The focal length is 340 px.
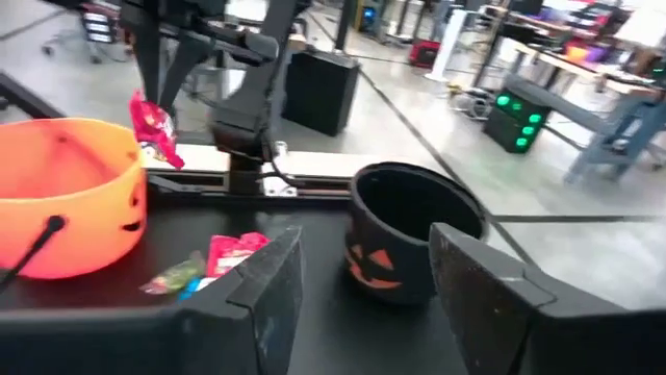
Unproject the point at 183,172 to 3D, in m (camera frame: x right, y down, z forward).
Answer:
(-0.251, -0.022, 0.575)

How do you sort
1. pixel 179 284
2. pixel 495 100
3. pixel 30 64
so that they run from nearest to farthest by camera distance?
pixel 179 284, pixel 30 64, pixel 495 100

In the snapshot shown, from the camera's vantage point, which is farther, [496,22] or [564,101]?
[496,22]

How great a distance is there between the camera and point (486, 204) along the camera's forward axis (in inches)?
91.62

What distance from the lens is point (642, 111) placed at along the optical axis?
2677 mm

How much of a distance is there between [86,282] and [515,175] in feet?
9.91

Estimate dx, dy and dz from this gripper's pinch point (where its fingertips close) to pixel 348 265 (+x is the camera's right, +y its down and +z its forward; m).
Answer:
(0.012, 0.086, 0.337)

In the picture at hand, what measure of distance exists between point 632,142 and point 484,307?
12.596ft

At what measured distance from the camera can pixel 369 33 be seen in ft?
18.32

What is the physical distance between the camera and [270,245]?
88 mm

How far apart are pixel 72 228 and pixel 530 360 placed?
402mm

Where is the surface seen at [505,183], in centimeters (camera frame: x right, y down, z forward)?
(136.2, -1.4, 263.8)

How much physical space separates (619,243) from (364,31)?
4678 millimetres

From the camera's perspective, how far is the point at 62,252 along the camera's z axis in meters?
0.35

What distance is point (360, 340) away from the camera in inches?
15.68

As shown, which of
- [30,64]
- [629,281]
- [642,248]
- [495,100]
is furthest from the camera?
[495,100]

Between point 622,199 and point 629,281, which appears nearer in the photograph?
point 629,281

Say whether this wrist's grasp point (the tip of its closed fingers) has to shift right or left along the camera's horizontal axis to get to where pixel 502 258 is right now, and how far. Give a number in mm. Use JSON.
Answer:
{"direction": "right", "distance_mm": 29}

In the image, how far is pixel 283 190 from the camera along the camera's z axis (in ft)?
1.91

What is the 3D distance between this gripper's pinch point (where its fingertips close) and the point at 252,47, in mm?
262

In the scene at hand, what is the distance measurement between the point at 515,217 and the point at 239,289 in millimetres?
2535

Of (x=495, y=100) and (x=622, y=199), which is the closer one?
(x=622, y=199)

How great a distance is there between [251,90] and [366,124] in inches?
103.98

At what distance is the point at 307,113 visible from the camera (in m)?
2.69

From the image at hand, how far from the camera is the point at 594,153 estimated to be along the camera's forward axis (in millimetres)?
2763

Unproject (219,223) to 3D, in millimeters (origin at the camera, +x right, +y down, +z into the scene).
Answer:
(-169, 57, 511)

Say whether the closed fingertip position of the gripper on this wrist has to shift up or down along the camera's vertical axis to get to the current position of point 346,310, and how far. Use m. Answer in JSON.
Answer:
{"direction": "down", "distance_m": 0.140}
